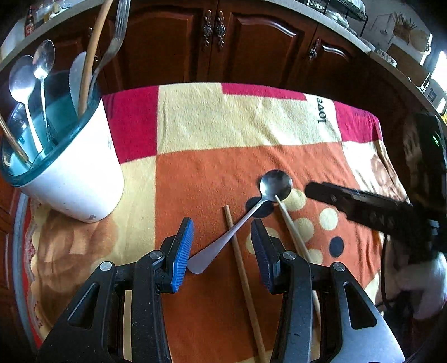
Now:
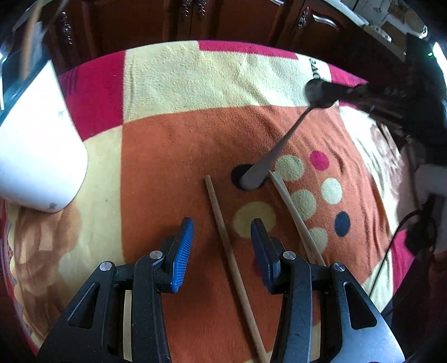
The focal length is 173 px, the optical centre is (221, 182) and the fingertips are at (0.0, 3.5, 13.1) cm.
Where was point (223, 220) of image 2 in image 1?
[237, 240]
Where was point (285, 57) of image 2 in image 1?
[295, 99]
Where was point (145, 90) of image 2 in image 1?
[176, 127]
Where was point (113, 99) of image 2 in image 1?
[148, 131]
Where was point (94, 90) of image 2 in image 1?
[131, 120]
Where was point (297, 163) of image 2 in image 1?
[300, 196]
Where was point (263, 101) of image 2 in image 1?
[274, 141]
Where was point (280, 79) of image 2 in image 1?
[290, 120]
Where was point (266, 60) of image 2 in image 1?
[279, 103]
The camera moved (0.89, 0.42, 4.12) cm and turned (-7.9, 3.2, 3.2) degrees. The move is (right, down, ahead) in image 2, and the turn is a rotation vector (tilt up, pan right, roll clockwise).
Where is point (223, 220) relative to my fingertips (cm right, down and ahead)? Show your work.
Same point in image 1: (237, 240)
Lens distortion: small
With the camera's turn undone = (237, 240) rotated by (7.9, -3.2, -3.2) degrees = (229, 214)
Disparity in x = 229 - 223 = 6 px, too small to triangulate
Depth by eye ≈ 14.0 cm
Right of the camera = (x - centre x) * depth / focal length = (223 - 221) * 14.0 / 173 = 0.2 cm
Down from the camera = (y - centre y) * depth / focal length = (220 - 182) * 14.0 / 173 = 3.1 cm
From the fingertips = (right, down, depth) - fingertips = (0.2, 3.1, 14.0) - (0.0, 3.5, 13.1) = (0.2, -0.4, 0.9) cm
Between the fingers? maybe
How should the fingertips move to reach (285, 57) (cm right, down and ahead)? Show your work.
Same point in image 1: (295, 99)
Lens distortion: too large to triangulate
Depth by eye ≈ 20.0 cm
Right of the camera ≈ 9.9 cm
Down from the camera ≈ -19.3 cm
From the fingertips = (right, down, depth) - fingertips = (9.9, -19.3, 20.0) - (0.0, 3.5, 13.1) = (9.9, -22.8, 6.9) cm
Between the fingers? no
